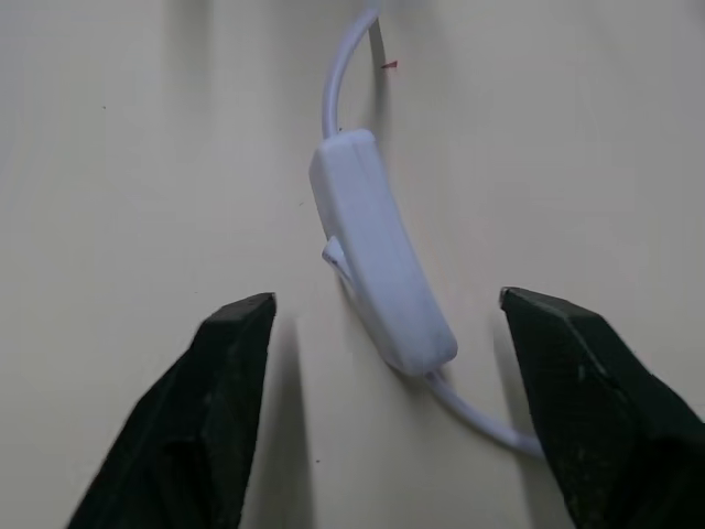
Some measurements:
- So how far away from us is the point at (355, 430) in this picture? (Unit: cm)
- Looks like 10.4 centimetres.
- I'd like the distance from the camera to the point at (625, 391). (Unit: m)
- Roughly 0.062 metres.
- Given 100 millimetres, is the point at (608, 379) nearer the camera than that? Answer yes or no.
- Yes
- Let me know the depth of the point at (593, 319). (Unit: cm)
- Approximately 7.5 centimetres.
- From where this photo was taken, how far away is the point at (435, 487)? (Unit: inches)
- Maybe 3.9 inches.
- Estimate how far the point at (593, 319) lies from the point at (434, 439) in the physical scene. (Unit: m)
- It comes to 0.048 metres.
